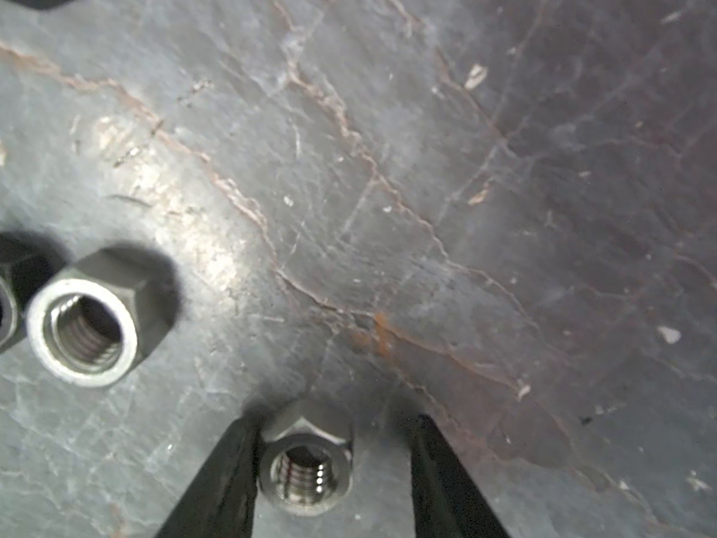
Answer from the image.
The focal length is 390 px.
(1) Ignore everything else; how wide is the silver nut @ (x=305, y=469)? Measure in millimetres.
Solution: 21 millimetres
